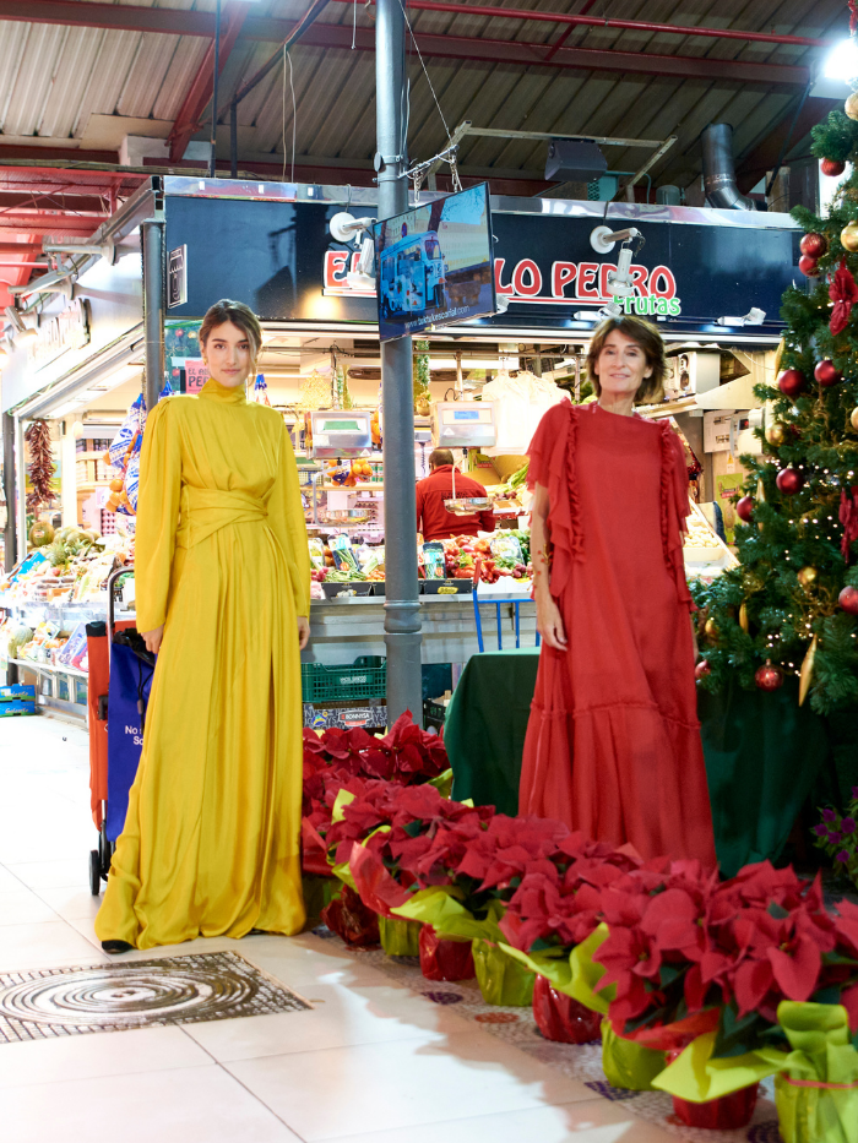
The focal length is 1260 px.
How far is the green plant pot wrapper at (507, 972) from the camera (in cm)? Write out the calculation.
Edges: (499, 944), (499, 1006)
Physical span ≈ 13.9 cm
Apparent span = 1006 − 944 = 62 px
Depth = focal length × physical span / apparent span = 1260 × 13.9 / 62 = 282.5 cm
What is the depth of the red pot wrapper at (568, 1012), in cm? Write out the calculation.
Edges: (532, 994), (600, 1039)
Physical span ≈ 16.6 cm
Apparent span = √((600 − 532)² + (1039 − 994)²) = 82 px
Depth = focal length × physical span / apparent span = 1260 × 16.6 / 82 = 255.1 cm
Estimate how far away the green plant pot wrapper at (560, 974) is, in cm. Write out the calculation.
Edges: (499, 943), (603, 942)
Physical span ≈ 19.2 cm
Apparent span = √((603 − 499)² + (943 − 942)²) = 104 px
Depth = focal length × physical span / apparent span = 1260 × 19.2 / 104 = 232.6 cm
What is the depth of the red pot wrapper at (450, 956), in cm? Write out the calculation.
Edges: (430, 925), (430, 979)
Physical span ≈ 13.0 cm
Apparent span = 979 − 925 = 54 px
Depth = focal length × physical span / apparent span = 1260 × 13.0 / 54 = 303.3 cm
